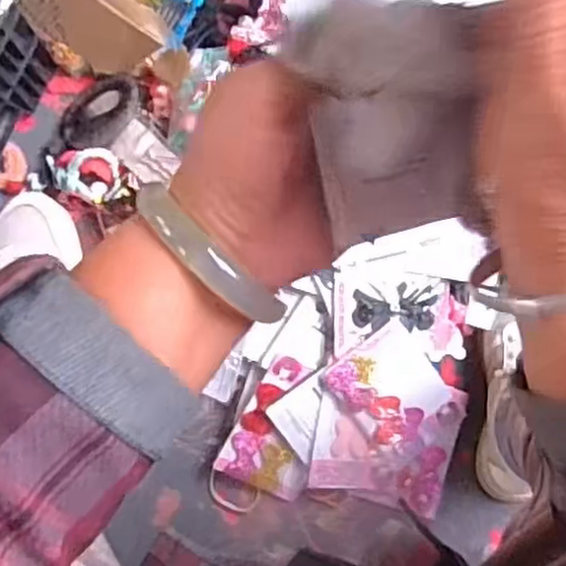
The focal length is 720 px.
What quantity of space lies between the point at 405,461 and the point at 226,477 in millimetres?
191

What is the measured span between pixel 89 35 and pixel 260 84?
0.672 metres

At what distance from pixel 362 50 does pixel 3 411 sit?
0.170m

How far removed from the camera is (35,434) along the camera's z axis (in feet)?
0.854

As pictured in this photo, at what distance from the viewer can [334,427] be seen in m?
0.752

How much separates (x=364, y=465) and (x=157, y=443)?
509 mm

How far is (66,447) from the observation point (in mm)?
265

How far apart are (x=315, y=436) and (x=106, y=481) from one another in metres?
0.492

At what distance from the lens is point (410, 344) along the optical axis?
0.743 metres

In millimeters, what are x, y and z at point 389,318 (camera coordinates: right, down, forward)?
(114, 37, 738)

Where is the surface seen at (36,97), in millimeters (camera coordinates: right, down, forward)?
(-257, -200, 819)

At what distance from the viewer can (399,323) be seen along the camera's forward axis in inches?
29.16

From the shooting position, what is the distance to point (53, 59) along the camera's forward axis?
81.0cm

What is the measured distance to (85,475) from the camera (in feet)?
0.892

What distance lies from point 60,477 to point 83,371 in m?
0.038

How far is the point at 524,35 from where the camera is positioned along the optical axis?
0.611 feet

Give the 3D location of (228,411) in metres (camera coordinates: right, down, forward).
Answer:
(-0.052, 0.134, 0.767)

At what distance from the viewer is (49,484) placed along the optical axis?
26.4 cm
